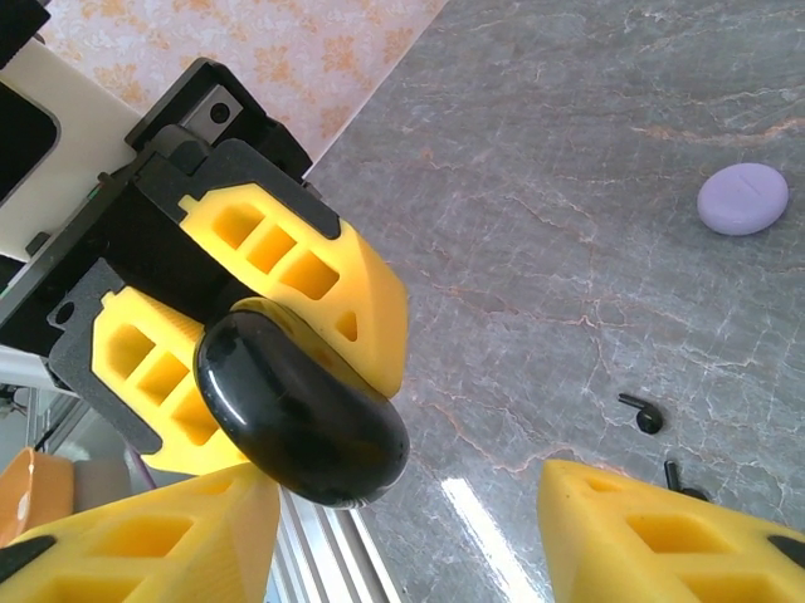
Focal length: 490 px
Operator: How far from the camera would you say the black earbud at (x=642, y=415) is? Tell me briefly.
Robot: Maybe 31.0 centimeters.
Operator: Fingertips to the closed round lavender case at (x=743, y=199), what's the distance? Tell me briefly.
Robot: Around 32.1 centimeters, I'd say.
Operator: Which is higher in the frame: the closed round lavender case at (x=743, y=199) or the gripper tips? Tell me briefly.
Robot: The closed round lavender case at (x=743, y=199) is higher in the frame.
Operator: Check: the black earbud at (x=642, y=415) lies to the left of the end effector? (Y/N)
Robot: N.
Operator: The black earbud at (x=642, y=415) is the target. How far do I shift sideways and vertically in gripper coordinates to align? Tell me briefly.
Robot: The gripper should go 14.8 centimeters right and 13.1 centimeters down.
